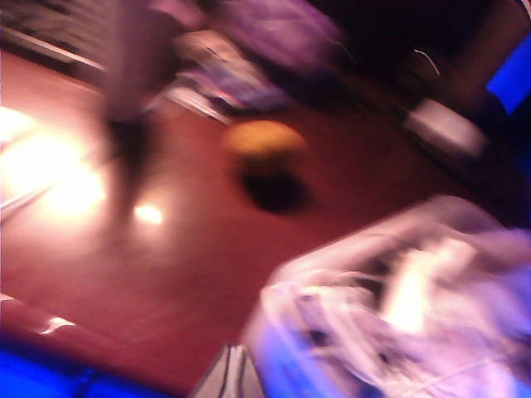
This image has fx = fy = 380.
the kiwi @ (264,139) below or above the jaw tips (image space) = above
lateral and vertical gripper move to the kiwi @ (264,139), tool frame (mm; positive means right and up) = -2, -49
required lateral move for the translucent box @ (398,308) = right
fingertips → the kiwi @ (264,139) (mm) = 295
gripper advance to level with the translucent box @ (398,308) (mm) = 135
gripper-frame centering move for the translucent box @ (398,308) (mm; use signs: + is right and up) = 98, -119
